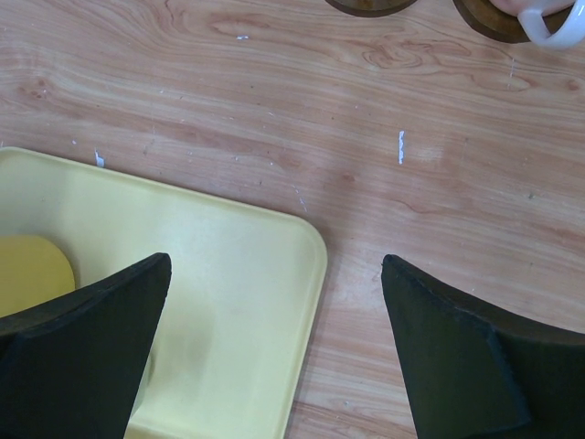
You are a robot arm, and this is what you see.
point (117, 310)/point (544, 140) closer to camera: point (117, 310)
point (539, 333) depth estimate: 6.9 cm
farther from lens, point (114, 361) or point (227, 123): point (227, 123)
depth to point (111, 125): 30.1 cm
direct distance point (539, 333)–point (227, 123): 26.5 cm
3D dist point (114, 361) to point (111, 125): 25.2 cm
